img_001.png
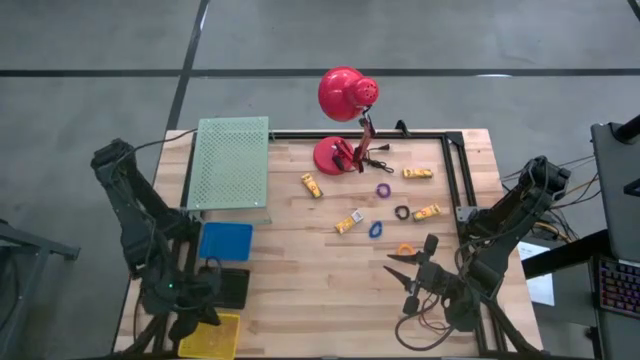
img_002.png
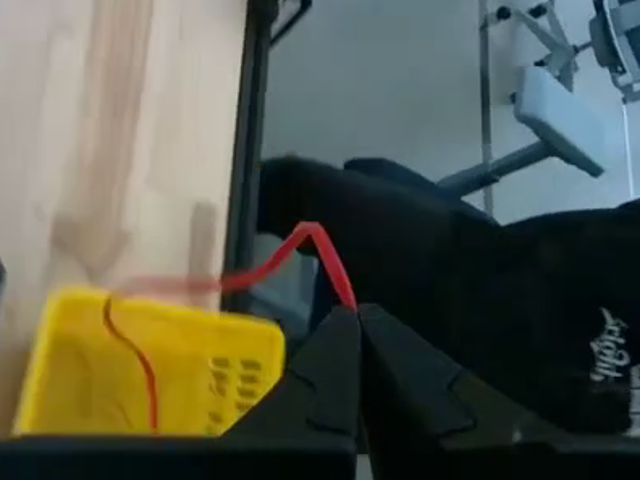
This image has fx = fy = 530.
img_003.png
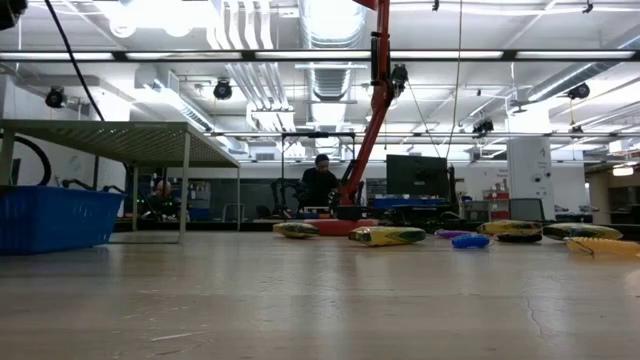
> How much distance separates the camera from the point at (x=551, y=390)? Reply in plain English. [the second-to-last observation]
The estimated depth of the point at (x=551, y=390) from the camera is 0.64 m.
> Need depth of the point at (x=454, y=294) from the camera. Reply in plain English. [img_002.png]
The estimated depth of the point at (x=454, y=294) from the camera is 0.71 m.
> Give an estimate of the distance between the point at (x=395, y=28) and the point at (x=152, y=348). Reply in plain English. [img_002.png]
The 3D distance between the point at (x=395, y=28) and the point at (x=152, y=348) comes to 1.85 m.
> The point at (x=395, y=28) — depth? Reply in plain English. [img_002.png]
The point at (x=395, y=28) appears at a camera distance of 1.88 m.
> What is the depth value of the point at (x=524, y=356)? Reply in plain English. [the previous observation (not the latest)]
The distance from the camera to the point at (x=524, y=356) comes out to 0.66 m.
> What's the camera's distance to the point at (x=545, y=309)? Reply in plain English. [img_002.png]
The point at (x=545, y=309) has a depth from the camera of 0.67 m.
